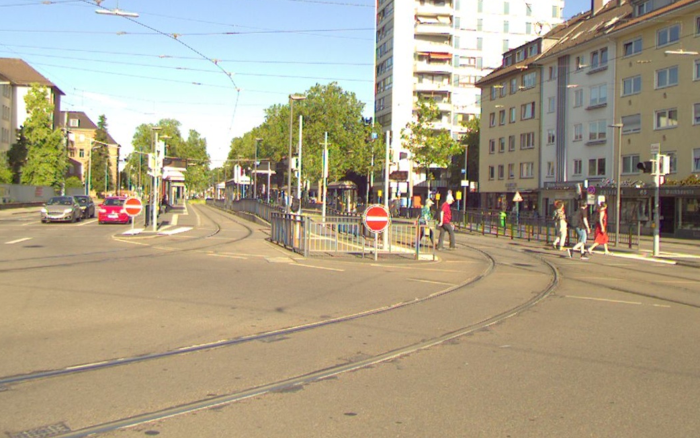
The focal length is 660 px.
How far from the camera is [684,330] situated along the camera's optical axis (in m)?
8.05

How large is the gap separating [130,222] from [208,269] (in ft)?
61.4

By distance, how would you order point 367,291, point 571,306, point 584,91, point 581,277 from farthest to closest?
point 584,91 > point 581,277 > point 367,291 > point 571,306

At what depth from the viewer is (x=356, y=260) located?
14.6 m

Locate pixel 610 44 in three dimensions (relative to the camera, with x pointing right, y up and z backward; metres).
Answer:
(19.66, 12.84, -52.14)

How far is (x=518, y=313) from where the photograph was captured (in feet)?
28.7

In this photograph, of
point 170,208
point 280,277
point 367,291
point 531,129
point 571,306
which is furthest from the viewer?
point 531,129

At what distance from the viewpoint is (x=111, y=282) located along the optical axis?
9.68 m

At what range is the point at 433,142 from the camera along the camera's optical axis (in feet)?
144

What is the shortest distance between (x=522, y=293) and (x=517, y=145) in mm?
57052

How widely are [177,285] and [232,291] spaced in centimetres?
97

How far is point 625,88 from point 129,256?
1797 inches

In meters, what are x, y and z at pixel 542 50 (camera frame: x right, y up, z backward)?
(17.05, 14.53, -60.61)

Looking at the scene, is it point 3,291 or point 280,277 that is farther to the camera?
point 280,277

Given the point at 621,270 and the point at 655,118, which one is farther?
the point at 655,118

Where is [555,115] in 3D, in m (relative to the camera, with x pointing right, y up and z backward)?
(17.59, 8.69, -59.10)

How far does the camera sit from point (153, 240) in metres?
18.4

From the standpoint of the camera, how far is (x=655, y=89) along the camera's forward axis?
4755 centimetres

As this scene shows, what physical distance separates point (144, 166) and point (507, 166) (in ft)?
158

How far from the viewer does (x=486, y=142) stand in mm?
72592

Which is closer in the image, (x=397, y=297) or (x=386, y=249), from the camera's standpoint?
(x=397, y=297)

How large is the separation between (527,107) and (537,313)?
58.4 metres

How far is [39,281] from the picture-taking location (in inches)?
371
